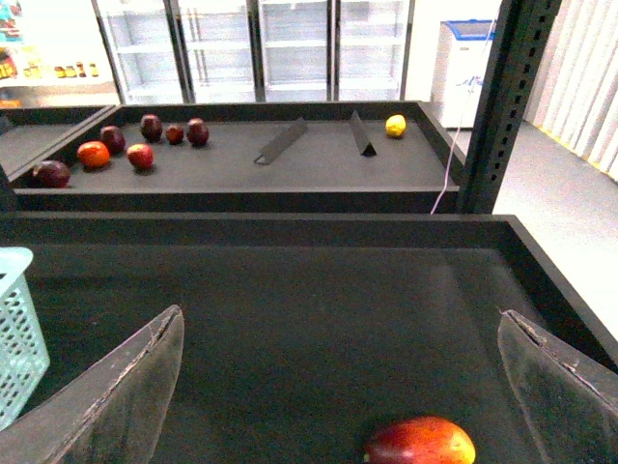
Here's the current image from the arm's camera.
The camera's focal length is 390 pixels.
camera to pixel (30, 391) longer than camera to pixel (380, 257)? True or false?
false
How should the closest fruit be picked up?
Grip it gently around its sides so it doesn't bruise or roll away.
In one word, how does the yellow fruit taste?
Unknown
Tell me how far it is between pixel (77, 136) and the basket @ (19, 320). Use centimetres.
roughly 81.7 cm
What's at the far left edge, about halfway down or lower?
Part of a white, mesh-like basket
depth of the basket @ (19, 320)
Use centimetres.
roughly 44.6 cm
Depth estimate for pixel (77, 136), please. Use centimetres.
roughly 109.1 cm
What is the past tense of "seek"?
Sought
